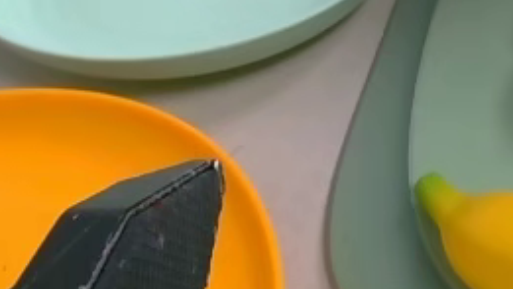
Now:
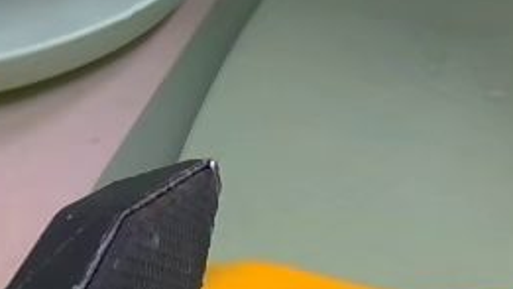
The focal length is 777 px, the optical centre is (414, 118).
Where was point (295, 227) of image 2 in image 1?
out of view
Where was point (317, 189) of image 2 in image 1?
out of view
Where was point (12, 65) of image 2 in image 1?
[266, 40]
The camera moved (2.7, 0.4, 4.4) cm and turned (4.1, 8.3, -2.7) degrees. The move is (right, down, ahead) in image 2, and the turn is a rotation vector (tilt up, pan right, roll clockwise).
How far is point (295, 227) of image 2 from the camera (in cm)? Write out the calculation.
Same point in image 1: out of view, so can't triangulate
Depth ≈ 21.3 cm
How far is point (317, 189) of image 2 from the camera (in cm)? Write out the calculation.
Same point in image 1: out of view, so can't triangulate
Depth ≈ 22.4 cm
